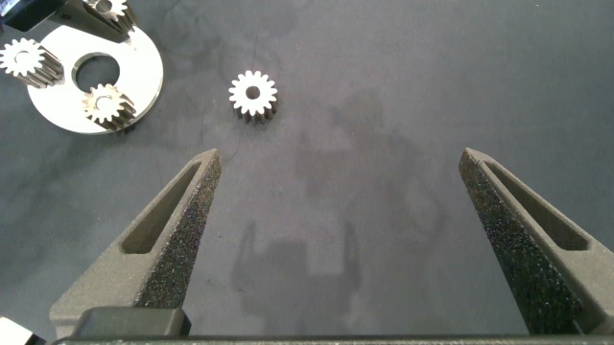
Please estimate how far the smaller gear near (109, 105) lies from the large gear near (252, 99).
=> approx. 14.2 cm
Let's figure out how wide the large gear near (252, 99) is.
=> approx. 4.7 cm
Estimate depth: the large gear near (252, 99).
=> approx. 34.7 cm
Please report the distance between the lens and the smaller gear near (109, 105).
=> approx. 30.8 cm
